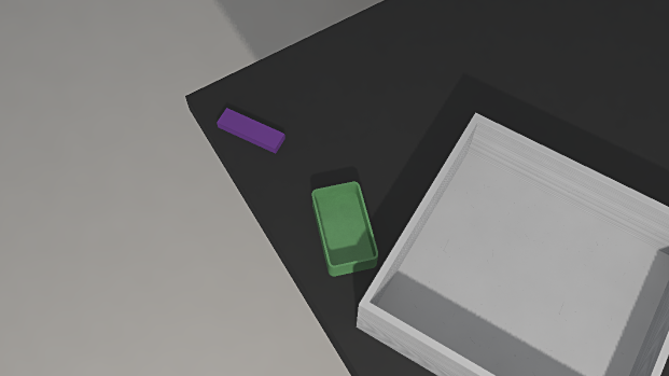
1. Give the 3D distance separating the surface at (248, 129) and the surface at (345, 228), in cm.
14.3
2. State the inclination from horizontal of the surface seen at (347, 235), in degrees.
0
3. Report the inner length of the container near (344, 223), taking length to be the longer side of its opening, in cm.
7.6
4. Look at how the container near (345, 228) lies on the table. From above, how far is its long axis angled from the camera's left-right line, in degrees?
77
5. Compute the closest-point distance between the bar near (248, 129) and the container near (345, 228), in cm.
6.5
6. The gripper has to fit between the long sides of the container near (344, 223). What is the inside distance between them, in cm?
4.2
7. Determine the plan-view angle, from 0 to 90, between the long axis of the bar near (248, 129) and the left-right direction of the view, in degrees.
27
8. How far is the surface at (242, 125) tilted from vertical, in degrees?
90
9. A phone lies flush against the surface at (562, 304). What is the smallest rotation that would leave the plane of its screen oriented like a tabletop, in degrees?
0
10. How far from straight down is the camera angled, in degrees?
26
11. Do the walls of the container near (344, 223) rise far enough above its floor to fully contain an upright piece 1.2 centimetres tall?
yep
